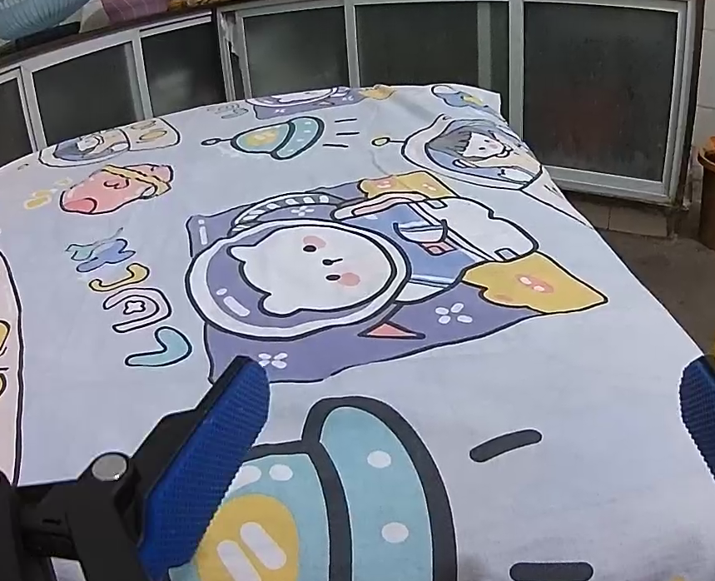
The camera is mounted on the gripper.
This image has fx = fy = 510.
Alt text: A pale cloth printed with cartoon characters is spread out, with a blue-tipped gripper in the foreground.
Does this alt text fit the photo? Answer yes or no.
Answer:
Yes
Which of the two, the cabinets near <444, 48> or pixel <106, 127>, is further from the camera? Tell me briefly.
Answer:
Probably pixel <106, 127>.
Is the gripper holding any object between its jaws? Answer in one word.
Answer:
No
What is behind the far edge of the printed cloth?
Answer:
Dark panels in pale frames
